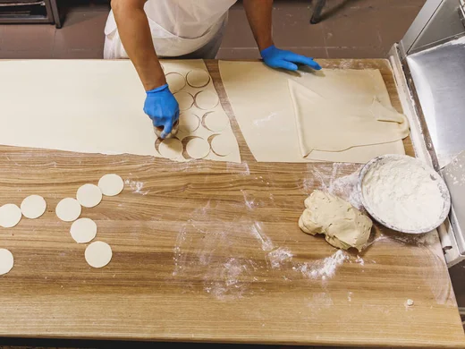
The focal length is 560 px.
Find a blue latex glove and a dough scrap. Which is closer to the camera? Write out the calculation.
Blue latex glove: at (286, 59), depth ≈ 182.8 cm
Dough scrap: at (335, 221), depth ≈ 151.8 cm
Compare the depths: 151.8 < 182.8
Answer: dough scrap
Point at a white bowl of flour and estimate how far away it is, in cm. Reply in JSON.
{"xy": [403, 193], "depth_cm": 159.9}
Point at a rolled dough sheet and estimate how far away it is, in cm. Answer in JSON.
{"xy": [278, 109], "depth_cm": 176.2}
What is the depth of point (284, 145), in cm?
169.7
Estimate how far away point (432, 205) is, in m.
1.573
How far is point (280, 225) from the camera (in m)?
1.573
